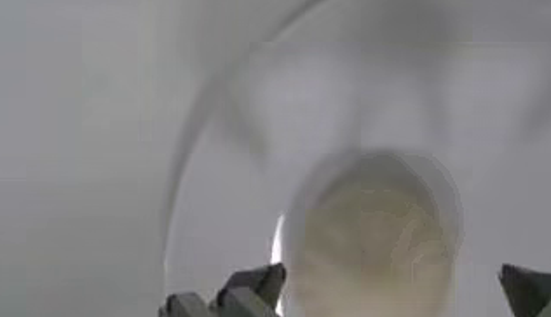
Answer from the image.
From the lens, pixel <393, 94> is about 28 cm away.
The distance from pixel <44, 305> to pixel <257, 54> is 17 cm.
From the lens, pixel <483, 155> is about 28 cm away.
